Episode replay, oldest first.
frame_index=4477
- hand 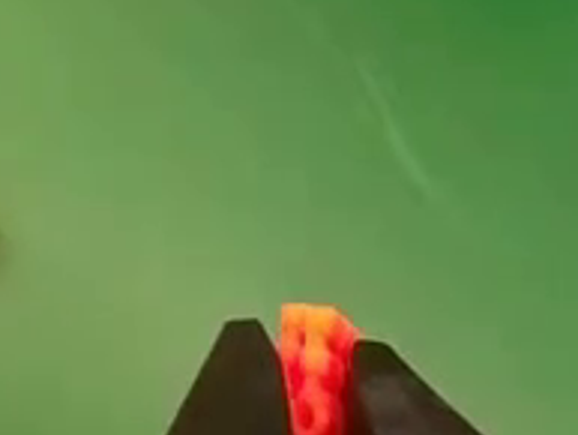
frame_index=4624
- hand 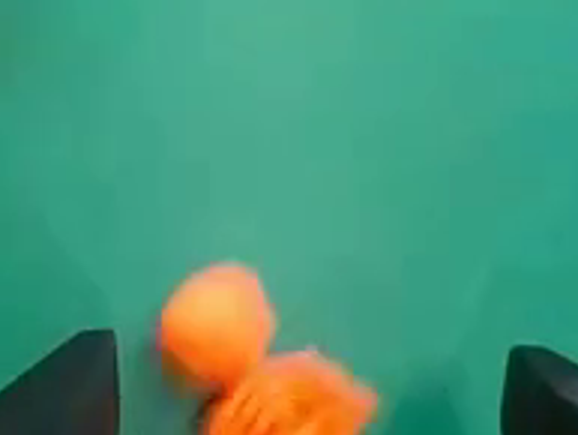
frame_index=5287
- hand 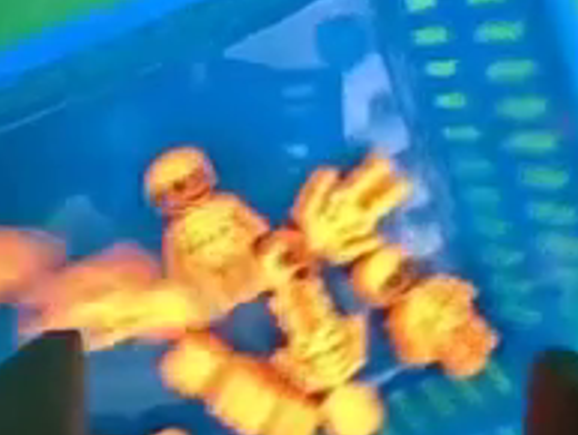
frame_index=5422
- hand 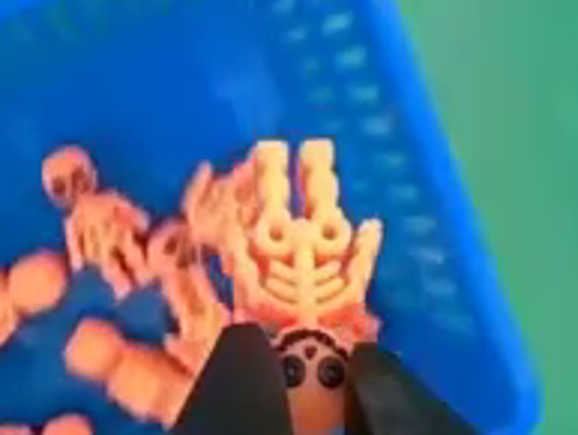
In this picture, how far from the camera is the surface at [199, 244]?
212 mm.
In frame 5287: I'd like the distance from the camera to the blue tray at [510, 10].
166 mm.
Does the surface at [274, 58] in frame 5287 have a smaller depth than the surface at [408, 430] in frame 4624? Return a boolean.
False
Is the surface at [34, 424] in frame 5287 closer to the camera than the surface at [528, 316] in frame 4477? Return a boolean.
True
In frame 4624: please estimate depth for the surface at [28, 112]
131 mm.
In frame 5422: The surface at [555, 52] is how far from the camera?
232 mm.
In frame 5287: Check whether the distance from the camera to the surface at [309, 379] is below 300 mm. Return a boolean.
True
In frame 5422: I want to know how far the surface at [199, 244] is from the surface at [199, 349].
23 mm.
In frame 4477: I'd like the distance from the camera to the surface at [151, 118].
195 mm.
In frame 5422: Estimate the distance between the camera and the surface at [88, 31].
197 mm.
